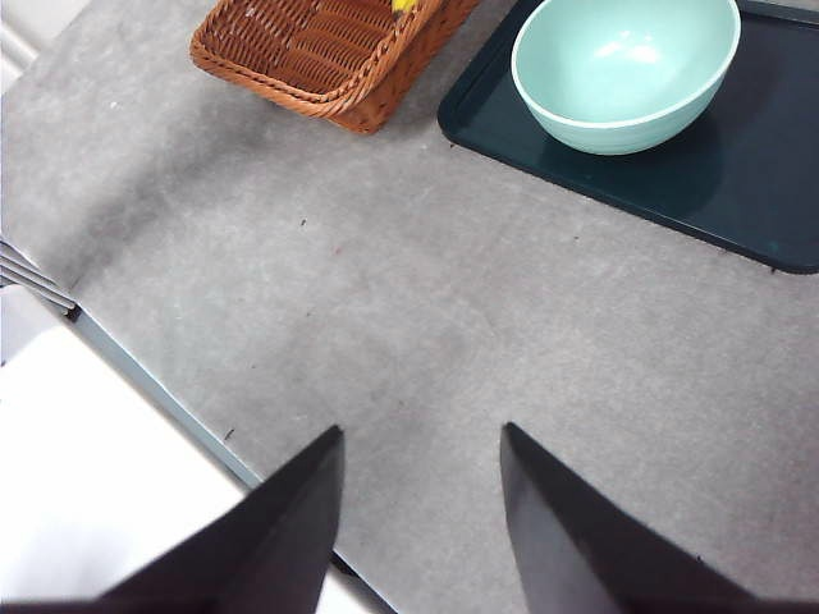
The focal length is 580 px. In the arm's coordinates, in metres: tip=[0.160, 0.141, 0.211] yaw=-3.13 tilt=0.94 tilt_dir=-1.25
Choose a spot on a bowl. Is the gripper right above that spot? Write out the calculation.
Bowl: pixel (626, 70)
Going straight down, the gripper lands at: (566, 547)
Offset right in the image ≈ 0.072 m
Offset up in the image ≈ 0.280 m
Image right, in the arm's axes = (cos(yaw), sin(yaw)) = (cos(-3.13), sin(-3.13)) = (-1.000, -0.012)
Image up, in the arm's axes = (-sin(yaw), cos(yaw)) = (0.012, -1.000)
Move = offset right × image right + offset up × image up = 0.072 × (-1.000, -0.012) + 0.280 × (0.012, -1.000) = (-0.069, -0.281) m
Target = tip + move = (0.160, 0.141) + (-0.069, -0.281) = (0.091, -0.140) m
Length of the move = √((-0.069)² + (-0.281)²) = 0.289 m
Lined up (within 0.02 m)? 0.289 ≥ 0.02, so no
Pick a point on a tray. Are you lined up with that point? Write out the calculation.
Tray: pixel (755, 192)
Going straight down, the gripper lands at: (566, 547)
Offset right in the image ≈ 0.122 m
Offset up in the image ≈ 0.176 m
Image right, in the arm's axes = (cos(yaw), sin(yaw)) = (cos(-3.13), sin(-3.13)) = (-1.000, -0.012)
Image up, in the arm's axes = (-sin(yaw), cos(yaw)) = (0.012, -1.000)
Move = offset right × image right + offset up × image up = 0.122 × (-1.000, -0.012) + 0.176 × (0.012, -1.000) = (-0.120, -0.177) m
Target = tip + move = (0.160, 0.141) + (-0.120, -0.177) = (0.040, -0.036) m
Length of the move = √((-0.120)² + (-0.177)²) = 0.214 m
Lined up (within 0.02 m)? 0.214 ≥ 0.02, so no
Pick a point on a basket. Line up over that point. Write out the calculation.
Basket: pixel (326, 53)
Going straight down, the gripper lands at: (566, 547)
Offset right in the image ≈ -0.150 m
Offset up in the image ≈ 0.385 m
Image right, in the arm's axes = (cos(yaw), sin(yaw)) = (cos(-3.13), sin(-3.13)) = (-1.000, -0.012)
Image up, in the arm's axes = (-sin(yaw), cos(yaw)) = (0.012, -1.000)
Move = offset right × image right + offset up × image up = -0.150 × (-1.000, -0.012) + 0.385 × (0.012, -1.000) = (0.155, -0.383) m
Target = tip + move = (0.160, 0.141) + (0.155, -0.383) = (0.315, -0.242) m
Length of the move = √(0.155² + (-0.383)²) = 0.413 m
Lined up before the move (within 0.02 m)? 0.413 ≥ 0.02, so no
